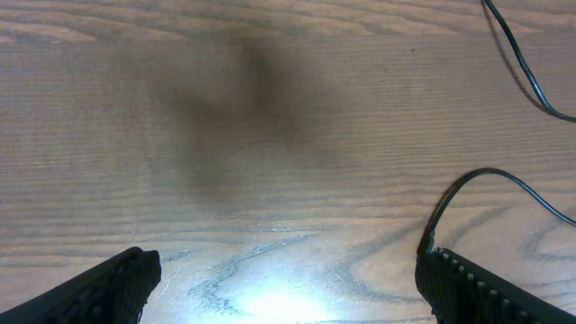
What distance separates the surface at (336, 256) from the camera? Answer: roughly 25.3 cm
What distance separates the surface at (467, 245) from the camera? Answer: roughly 27.4 cm
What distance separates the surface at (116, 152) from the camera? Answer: roughly 23.5 cm
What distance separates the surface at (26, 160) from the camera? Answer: roughly 22.4 cm
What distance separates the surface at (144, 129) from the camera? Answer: roughly 24.1 cm
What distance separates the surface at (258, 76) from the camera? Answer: roughly 26.2 cm
